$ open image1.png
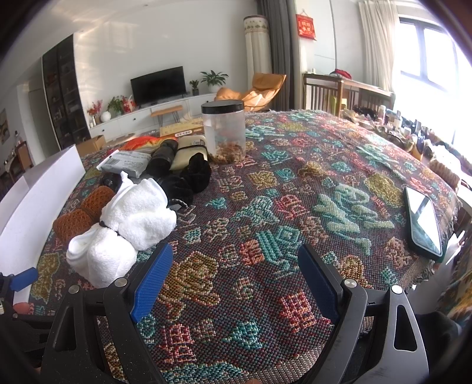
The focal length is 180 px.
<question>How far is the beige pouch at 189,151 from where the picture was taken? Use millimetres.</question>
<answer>363 millimeters.</answer>
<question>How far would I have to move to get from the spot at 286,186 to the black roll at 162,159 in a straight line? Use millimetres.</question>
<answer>227 millimeters.</answer>
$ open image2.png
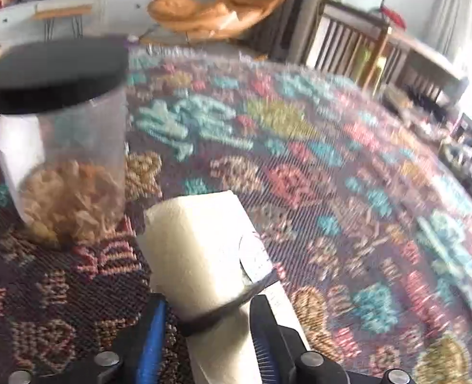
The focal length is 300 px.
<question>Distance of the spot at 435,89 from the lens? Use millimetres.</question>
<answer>2442 millimeters.</answer>
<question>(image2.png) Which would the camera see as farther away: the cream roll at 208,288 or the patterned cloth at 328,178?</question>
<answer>The patterned cloth.</answer>
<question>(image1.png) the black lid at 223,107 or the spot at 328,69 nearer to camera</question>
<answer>The black lid at 223,107.</answer>
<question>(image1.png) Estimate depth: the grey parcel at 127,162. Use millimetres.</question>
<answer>344 millimeters.</answer>
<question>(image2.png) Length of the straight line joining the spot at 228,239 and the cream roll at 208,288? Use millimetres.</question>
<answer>26 millimeters.</answer>
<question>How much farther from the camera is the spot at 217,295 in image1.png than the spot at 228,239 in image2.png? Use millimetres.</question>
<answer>25 millimeters.</answer>
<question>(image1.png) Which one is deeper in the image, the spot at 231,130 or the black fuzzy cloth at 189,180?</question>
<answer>The spot at 231,130.</answer>
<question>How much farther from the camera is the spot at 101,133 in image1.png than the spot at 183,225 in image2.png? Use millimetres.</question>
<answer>2210 millimeters.</answer>
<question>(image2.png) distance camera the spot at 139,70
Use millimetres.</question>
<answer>411 millimeters.</answer>
